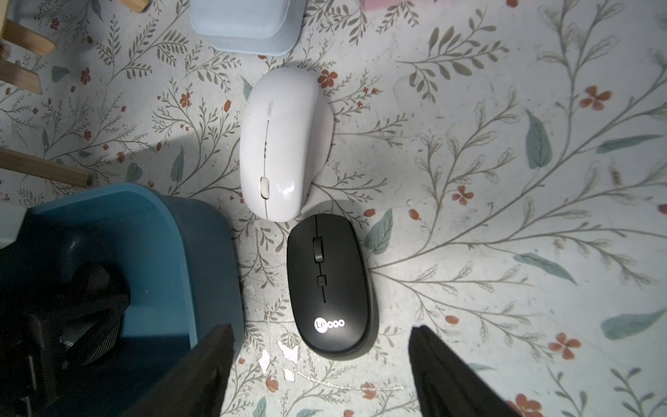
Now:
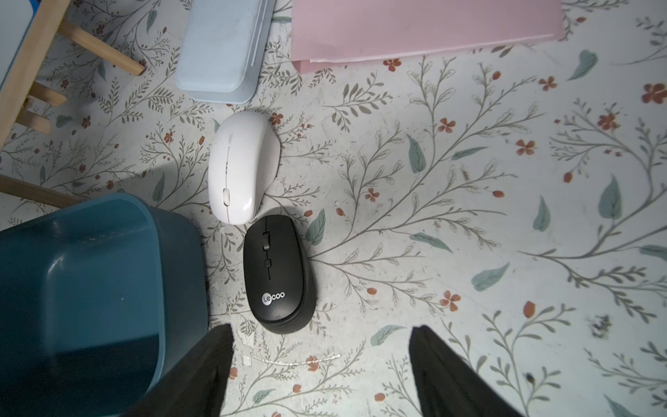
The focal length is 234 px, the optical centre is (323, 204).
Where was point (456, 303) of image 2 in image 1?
[574, 351]
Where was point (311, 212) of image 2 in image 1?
[373, 211]
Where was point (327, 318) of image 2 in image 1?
[390, 343]
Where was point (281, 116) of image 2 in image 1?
[335, 75]
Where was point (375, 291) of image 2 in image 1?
[457, 320]
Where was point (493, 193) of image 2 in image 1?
[659, 207]
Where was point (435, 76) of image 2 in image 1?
[586, 16]
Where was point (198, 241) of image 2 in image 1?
[228, 235]
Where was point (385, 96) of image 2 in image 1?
[496, 48]
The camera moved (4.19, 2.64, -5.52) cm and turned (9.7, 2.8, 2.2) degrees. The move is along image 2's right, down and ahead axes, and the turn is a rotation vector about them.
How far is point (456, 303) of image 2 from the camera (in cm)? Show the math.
Match in image 1: (574, 351)
Lens distortion: small, but non-square pixels can throw off triangulation
Depth ≈ 19.0 cm
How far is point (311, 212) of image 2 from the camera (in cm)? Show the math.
Match in image 1: (373, 211)
Lens distortion: small
With the camera's turn undone = (373, 211) rotated by (-9.7, -2.8, -2.2) degrees = (363, 249)
Parallax in x = 363 − 311 = 52 px
Pixels from centre = 363 − 323 = 40 px
Depth = (focal length × move right − pixels from centre × move ahead) / parallax = (234 × 4.19 − 40 × (-5.52)) / 52 = (980.46 − (-220.8)) / 52 = 1201.26 / 52 = 23.1 cm
